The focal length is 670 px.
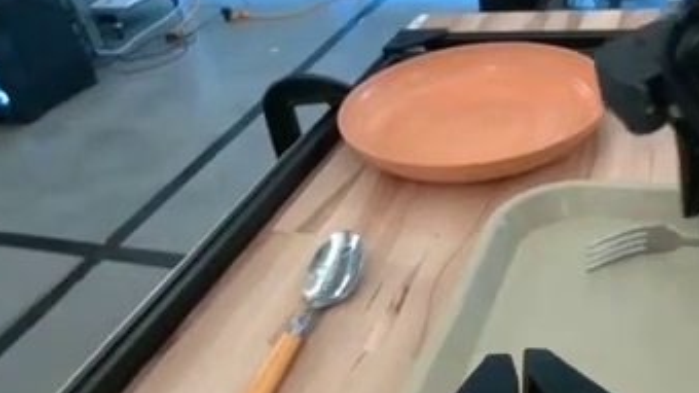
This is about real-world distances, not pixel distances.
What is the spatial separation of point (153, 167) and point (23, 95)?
41.63 inches

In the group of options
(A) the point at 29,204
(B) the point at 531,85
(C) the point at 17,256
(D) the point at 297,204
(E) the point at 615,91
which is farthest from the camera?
(A) the point at 29,204

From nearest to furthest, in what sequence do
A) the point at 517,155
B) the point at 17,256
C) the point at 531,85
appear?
the point at 517,155 < the point at 531,85 < the point at 17,256

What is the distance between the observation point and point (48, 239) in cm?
244.1

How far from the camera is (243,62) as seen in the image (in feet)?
11.587

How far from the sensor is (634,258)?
42.8 centimetres

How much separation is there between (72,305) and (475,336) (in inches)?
74.55

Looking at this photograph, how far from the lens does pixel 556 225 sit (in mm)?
478

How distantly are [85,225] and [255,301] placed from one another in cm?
215.4

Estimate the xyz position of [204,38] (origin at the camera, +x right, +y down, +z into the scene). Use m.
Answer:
(-0.782, -0.869, 3.978)

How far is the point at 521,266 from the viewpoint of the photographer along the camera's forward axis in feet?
1.468

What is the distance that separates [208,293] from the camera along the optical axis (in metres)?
0.503

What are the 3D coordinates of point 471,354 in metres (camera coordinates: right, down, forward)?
(0.074, 0.096, 0.391)

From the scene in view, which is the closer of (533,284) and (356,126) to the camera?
(533,284)

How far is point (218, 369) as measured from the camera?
43.2cm

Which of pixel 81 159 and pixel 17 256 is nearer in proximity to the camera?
pixel 17 256

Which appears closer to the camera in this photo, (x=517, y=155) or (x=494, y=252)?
(x=494, y=252)

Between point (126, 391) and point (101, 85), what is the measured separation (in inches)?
137.63

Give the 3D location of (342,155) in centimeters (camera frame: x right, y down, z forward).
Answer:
(-0.4, -3.8, 64.4)

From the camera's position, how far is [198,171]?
8.623 ft

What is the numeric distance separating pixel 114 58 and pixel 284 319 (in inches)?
147.71

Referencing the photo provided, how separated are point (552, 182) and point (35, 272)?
2103mm

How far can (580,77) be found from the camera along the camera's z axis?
2.044 ft
